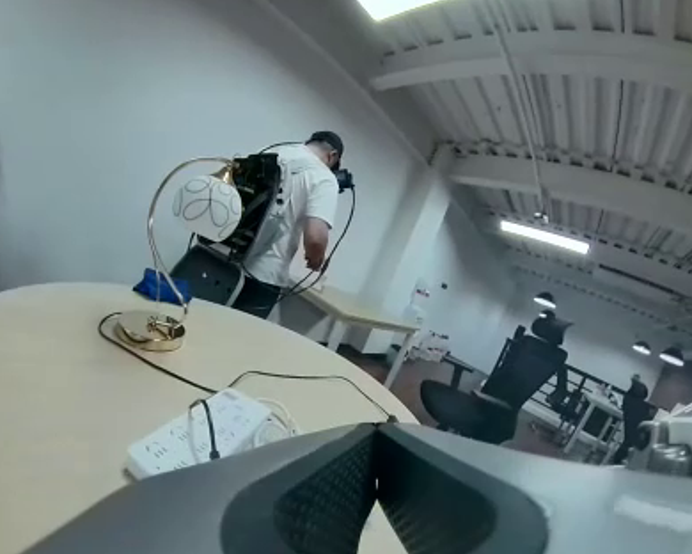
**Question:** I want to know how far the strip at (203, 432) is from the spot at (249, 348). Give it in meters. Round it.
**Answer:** It comes to 0.4 m.

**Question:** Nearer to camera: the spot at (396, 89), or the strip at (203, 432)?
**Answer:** The strip at (203, 432) is closer to the camera.

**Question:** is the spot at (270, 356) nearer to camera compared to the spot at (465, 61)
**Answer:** yes

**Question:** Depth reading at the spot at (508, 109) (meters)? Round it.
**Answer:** Its depth is about 1.9 m.

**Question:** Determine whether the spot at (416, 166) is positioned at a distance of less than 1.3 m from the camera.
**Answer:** no

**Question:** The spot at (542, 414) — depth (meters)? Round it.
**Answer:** 3.0 m from the camera.

